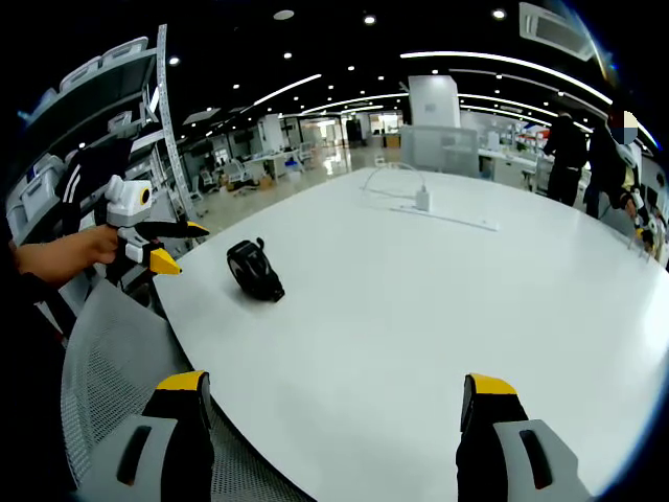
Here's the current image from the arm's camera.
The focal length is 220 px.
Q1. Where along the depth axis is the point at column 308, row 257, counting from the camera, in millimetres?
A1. 425 millimetres.

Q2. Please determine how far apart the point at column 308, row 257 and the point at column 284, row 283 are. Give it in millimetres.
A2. 82 millimetres.

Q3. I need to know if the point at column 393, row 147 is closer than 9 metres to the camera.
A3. Yes.

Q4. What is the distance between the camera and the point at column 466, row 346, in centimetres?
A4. 21.9 centimetres.

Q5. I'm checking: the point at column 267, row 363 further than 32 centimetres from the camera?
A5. No.

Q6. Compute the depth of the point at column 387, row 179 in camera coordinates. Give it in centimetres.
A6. 88.3 centimetres.

